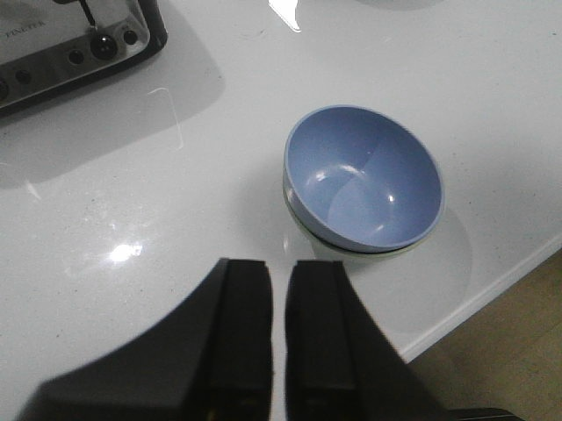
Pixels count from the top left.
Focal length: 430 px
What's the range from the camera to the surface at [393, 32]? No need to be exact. 54 cm
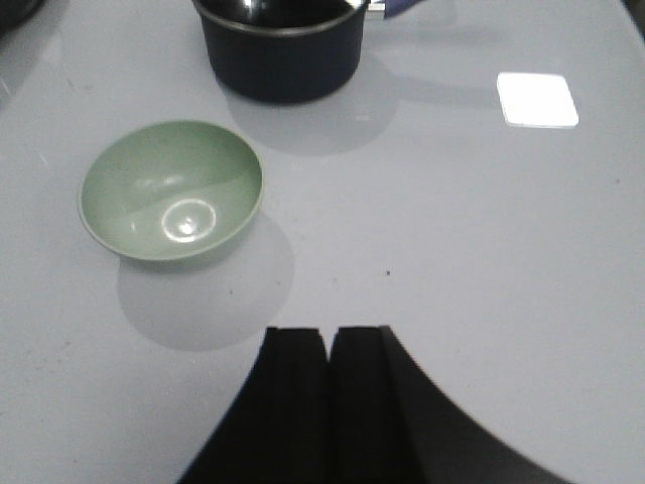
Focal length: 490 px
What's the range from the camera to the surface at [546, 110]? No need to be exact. 50 cm
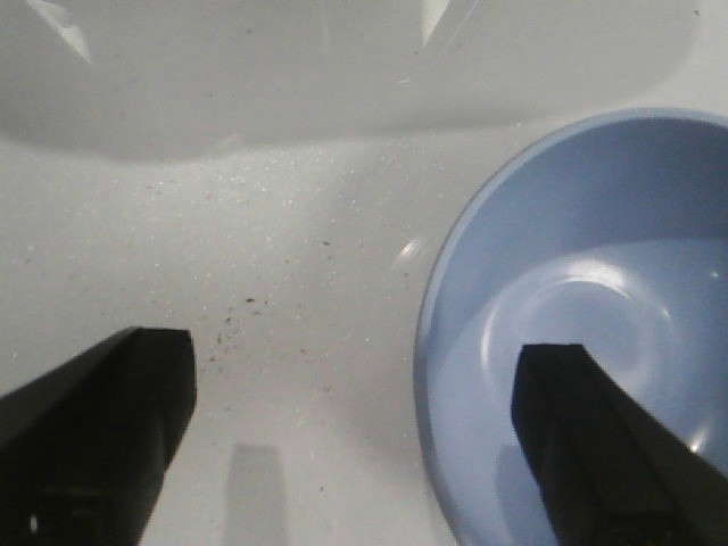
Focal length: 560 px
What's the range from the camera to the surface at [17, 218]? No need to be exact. 18 cm
